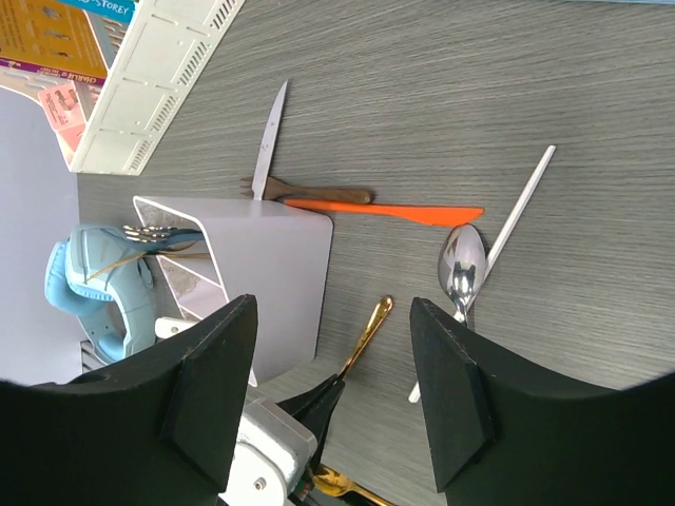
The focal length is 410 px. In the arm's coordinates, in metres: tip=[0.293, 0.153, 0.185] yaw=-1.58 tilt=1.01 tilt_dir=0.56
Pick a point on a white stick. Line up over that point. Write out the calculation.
White stick: pixel (535, 178)
Where the gripper would land: (494, 265)
Error right in the picture ≈ 0.023 m
Error up in the picture ≈ 0.056 m
Picture right, in the arm's axes = (cos(yaw), sin(yaw)) = (cos(-1.58), sin(-1.58)) = (-0.009, -1.000)
Picture up, in the arm's axes = (-sin(yaw), cos(yaw)) = (1.000, -0.009)
Move = error right * picture right + error up * picture up = 0.023 * (-0.009, -1.000) + 0.056 * (1.000, -0.009) = (0.056, -0.024) m
Target = tip + move = (0.293, 0.153) + (0.056, -0.024) = (0.349, 0.129) m
Length of the move = sqrt(0.056^2 + (-0.024)^2) = 0.061 m
Already lined up (within 0.02 m)? 0.061 >= 0.02, so no
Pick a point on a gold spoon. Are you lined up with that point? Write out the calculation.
Gold spoon: pixel (385, 305)
Where the gripper would land: (494, 265)
Error right in the picture ≈ -0.088 m
Error up in the picture ≈ -0.039 m
Picture right, in the arm's axes = (cos(yaw), sin(yaw)) = (cos(-1.58), sin(-1.58)) = (-0.009, -1.000)
Picture up, in the arm's axes = (-sin(yaw), cos(yaw)) = (1.000, -0.009)
Move = error right * picture right + error up * picture up = -0.088 * (-0.009, -1.000) + (-0.039) * (1.000, -0.009) = (-0.038, 0.088) m
Target = tip + move = (0.293, 0.153) + (-0.038, 0.088) = (0.255, 0.241) m
Length of the move = sqrt((-0.038)^2 + 0.088^2) = 0.096 m
Lined up (within 0.02 m)? 0.096 >= 0.02, so no
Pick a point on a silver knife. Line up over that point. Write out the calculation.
Silver knife: pixel (268, 142)
Where the gripper would land: (494, 265)
Error right in the picture ≈ -0.219 m
Error up in the picture ≈ 0.103 m
Picture right, in the arm's axes = (cos(yaw), sin(yaw)) = (cos(-1.58), sin(-1.58)) = (-0.009, -1.000)
Picture up, in the arm's axes = (-sin(yaw), cos(yaw)) = (1.000, -0.009)
Move = error right * picture right + error up * picture up = -0.219 * (-0.009, -1.000) + 0.103 * (1.000, -0.009) = (0.105, 0.218) m
Target = tip + move = (0.293, 0.153) + (0.105, 0.218) = (0.398, 0.371) m
Length of the move = sqrt(0.105^2 + 0.218^2) = 0.242 m
Already lined up (within 0.02 m)? 0.242 >= 0.02, so no
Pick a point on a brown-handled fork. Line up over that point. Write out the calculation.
Brown-handled fork: pixel (277, 189)
Where the gripper would land: (494, 265)
Error right in the picture ≈ -0.207 m
Error up in the picture ≈ 0.058 m
Picture right, in the arm's axes = (cos(yaw), sin(yaw)) = (cos(-1.58), sin(-1.58)) = (-0.009, -1.000)
Picture up, in the arm's axes = (-sin(yaw), cos(yaw)) = (1.000, -0.009)
Move = error right * picture right + error up * picture up = -0.207 * (-0.009, -1.000) + 0.058 * (1.000, -0.009) = (0.060, 0.206) m
Target = tip + move = (0.293, 0.153) + (0.060, 0.206) = (0.353, 0.359) m
Length of the move = sqrt(0.060^2 + 0.206^2) = 0.215 m
Already lined up (within 0.02 m)? 0.215 >= 0.02, so no
